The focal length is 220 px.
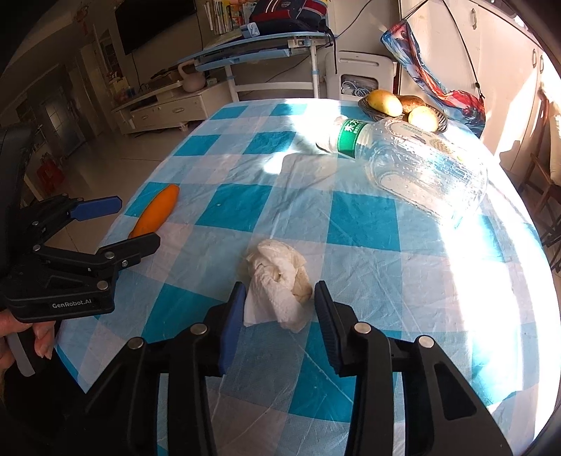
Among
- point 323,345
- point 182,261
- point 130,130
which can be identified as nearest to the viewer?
point 323,345

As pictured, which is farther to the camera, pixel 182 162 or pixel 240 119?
pixel 240 119

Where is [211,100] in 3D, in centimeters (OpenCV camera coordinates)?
(-46.6, -90.5, 119.5)

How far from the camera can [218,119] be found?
0.32 m

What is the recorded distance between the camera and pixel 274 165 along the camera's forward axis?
0.696 ft

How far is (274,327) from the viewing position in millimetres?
116

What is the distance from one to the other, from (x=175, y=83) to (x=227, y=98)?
413 mm

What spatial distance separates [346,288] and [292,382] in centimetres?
6.4

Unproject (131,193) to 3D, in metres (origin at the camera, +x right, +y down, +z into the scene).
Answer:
(-0.869, -0.241, 1.023)

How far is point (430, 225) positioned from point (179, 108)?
1.67 metres

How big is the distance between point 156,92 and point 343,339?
1933 mm

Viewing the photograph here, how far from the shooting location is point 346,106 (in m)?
0.30

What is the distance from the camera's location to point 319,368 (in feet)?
0.32

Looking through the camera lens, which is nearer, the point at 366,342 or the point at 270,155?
the point at 366,342

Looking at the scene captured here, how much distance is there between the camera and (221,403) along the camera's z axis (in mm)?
88

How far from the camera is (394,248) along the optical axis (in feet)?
0.45

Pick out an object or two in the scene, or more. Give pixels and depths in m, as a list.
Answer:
- crumpled white tissue (278, 284): 0.112 m
- green label (349, 138): 0.164 m

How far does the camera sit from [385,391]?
1.73 inches
